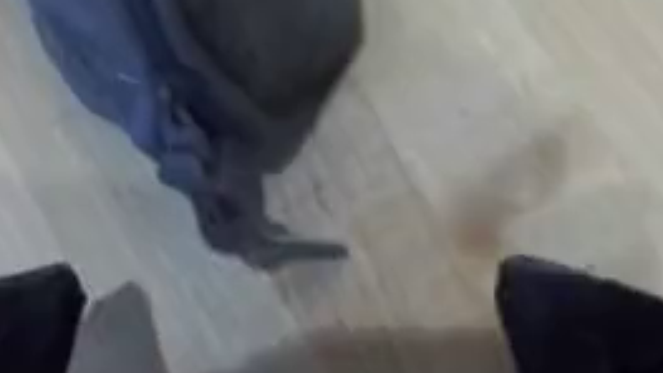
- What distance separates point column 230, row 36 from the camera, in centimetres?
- around 19.1 cm
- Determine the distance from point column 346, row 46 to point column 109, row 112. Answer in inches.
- around 2.5 in
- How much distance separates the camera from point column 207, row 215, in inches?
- around 9.5 in
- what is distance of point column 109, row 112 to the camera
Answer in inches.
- around 8.5 in
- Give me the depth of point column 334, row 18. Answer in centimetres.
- around 22.8 cm
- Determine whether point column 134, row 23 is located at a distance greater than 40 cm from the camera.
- no
